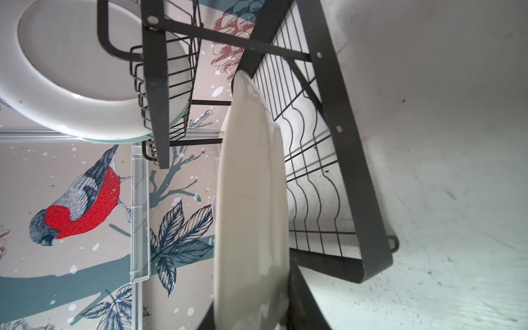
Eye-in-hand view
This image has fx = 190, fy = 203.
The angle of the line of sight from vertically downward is 66 degrees.
